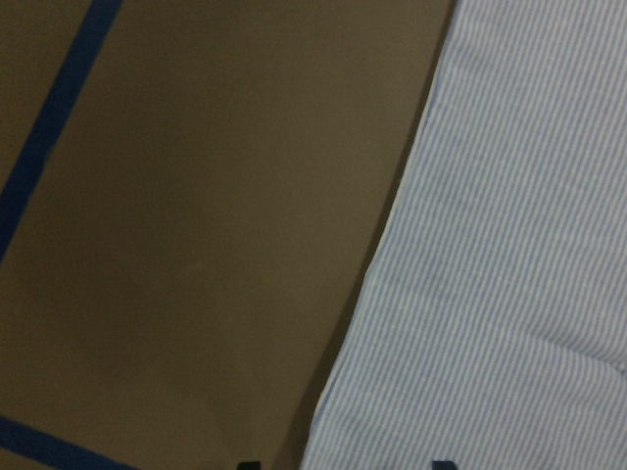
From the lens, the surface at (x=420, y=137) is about 172 mm away.
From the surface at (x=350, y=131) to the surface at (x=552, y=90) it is 81 mm.
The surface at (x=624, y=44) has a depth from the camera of 179 mm.
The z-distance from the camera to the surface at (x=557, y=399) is 171 mm.
